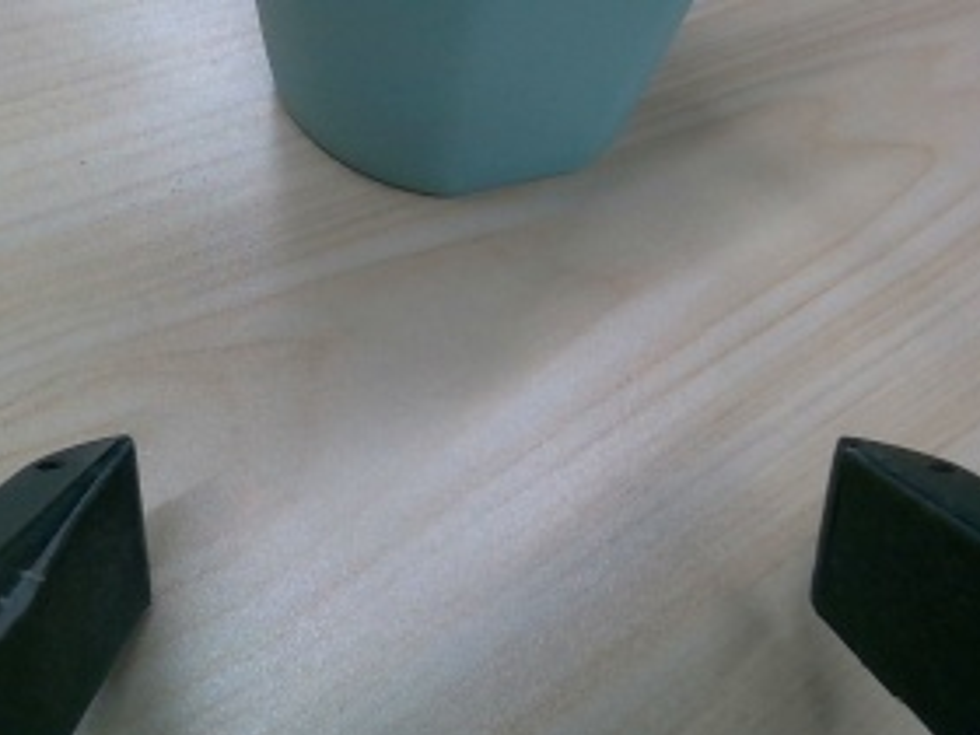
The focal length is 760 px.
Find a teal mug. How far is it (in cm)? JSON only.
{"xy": [460, 96], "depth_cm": 11.4}
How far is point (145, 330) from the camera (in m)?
0.118
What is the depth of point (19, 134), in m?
0.136
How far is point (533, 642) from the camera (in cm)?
10.1
